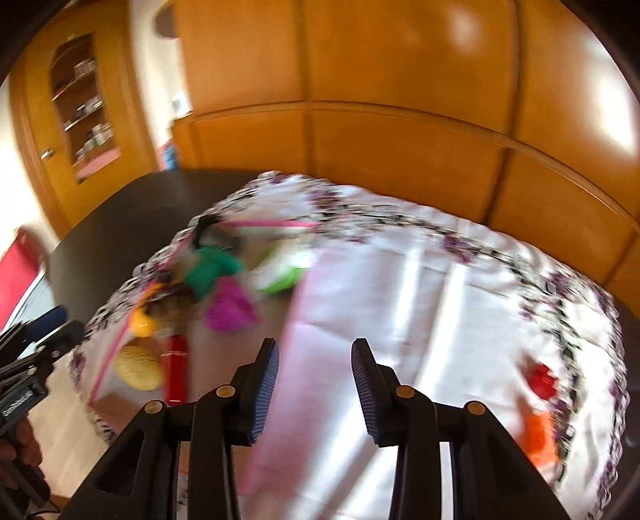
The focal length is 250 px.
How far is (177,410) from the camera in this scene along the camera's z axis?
0.07 m

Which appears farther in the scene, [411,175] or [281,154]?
[281,154]

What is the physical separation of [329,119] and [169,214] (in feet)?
1.26

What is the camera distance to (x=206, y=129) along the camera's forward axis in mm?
545

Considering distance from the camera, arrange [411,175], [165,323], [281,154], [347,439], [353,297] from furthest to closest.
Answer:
[281,154] > [411,175] > [353,297] > [165,323] > [347,439]

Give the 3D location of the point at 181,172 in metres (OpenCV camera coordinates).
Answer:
(-0.424, -0.341, 0.646)

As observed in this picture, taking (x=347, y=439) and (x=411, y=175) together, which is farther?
(x=411, y=175)

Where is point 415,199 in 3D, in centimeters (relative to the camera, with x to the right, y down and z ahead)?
(20.0, -16.0, 44.1)

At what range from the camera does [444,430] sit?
6.5 centimetres

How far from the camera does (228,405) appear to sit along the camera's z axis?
68mm

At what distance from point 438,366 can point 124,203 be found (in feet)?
2.79

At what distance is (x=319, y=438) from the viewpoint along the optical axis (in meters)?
0.17

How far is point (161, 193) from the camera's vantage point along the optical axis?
545 millimetres

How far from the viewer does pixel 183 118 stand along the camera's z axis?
0.57 m

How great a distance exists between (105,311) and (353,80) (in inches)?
21.94

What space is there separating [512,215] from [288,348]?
1.507 ft

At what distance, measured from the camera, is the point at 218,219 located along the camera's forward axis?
304mm
